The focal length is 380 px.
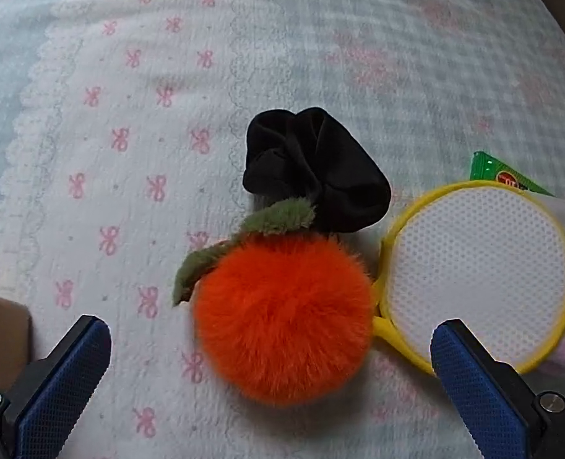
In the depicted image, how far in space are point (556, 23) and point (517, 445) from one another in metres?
0.50

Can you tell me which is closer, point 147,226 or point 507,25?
point 147,226

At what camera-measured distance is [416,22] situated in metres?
0.28

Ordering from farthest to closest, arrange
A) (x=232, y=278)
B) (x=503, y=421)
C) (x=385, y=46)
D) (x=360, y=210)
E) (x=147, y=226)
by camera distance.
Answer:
1. (x=385, y=46)
2. (x=147, y=226)
3. (x=360, y=210)
4. (x=232, y=278)
5. (x=503, y=421)

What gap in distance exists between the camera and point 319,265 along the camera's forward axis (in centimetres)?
15.0

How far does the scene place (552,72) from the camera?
297 millimetres

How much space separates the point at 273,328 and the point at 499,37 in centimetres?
35.1

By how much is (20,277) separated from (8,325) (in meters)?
0.04

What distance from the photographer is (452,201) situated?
0.20m

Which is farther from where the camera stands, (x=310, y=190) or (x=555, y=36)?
(x=555, y=36)

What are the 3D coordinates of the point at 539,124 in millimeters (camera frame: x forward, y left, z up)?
(272, -227, 90)

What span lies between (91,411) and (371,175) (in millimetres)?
183

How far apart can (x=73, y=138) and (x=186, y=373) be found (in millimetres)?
151

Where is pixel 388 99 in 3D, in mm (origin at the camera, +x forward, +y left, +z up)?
(248, -75, 90)

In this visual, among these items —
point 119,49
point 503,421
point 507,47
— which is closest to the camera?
point 503,421

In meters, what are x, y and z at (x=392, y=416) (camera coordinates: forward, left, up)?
(0.186, -0.060, -0.103)

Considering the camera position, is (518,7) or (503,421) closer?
(503,421)

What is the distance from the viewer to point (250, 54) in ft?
0.79

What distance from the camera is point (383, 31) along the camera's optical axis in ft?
0.88

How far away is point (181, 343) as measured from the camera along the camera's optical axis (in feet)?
0.60

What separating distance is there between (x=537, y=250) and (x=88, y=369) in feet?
0.67

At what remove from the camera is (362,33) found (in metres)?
0.27

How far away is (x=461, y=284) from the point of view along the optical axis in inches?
7.03
